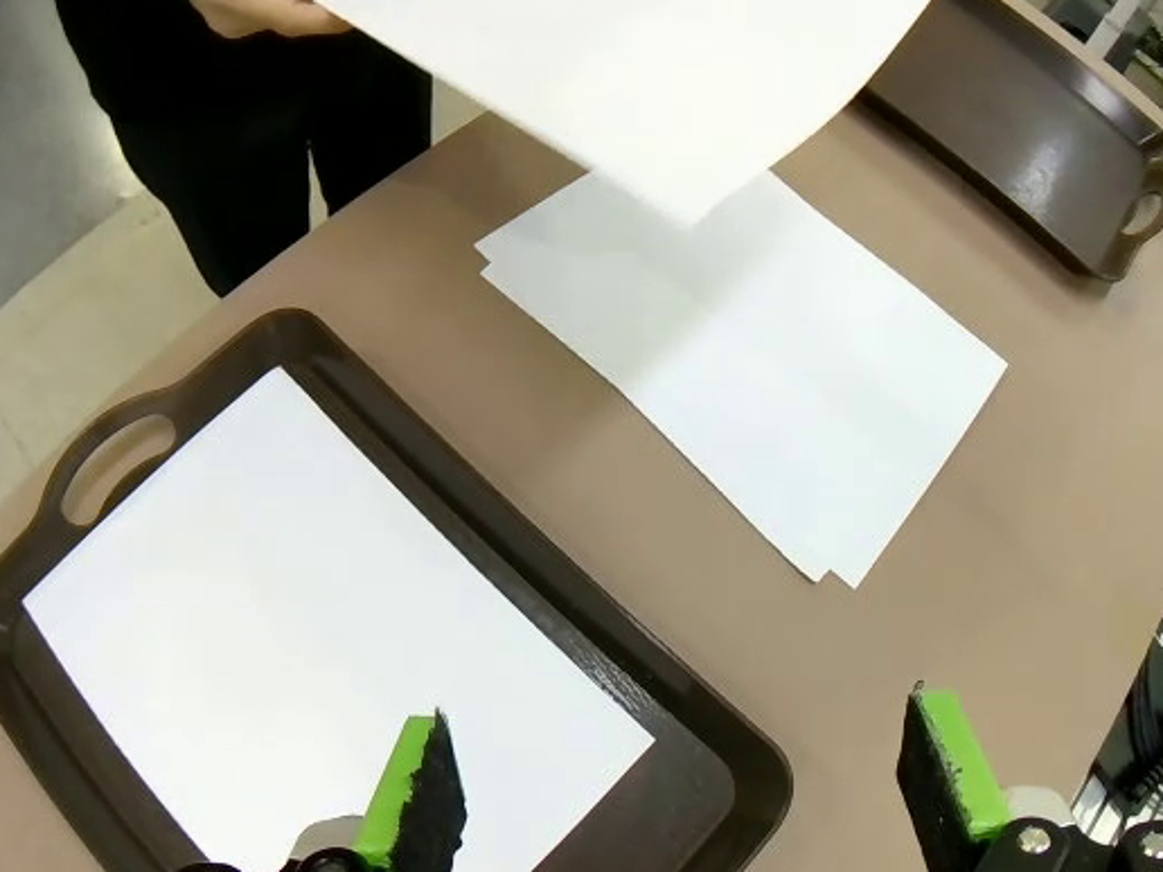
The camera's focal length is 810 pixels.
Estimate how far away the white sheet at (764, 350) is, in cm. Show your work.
Real size ≈ 30.6 cm
Opposite edges: (569, 188), (926, 485)
Size in the image = √((926 - 569)² + (485 - 188)²) = 464 px
Distance from the camera = focal length × real size / size in the image = 810 × 30.6 / 464 = 53.4 cm
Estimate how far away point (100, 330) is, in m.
1.267
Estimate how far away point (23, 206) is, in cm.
130.7
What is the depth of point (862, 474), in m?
0.486
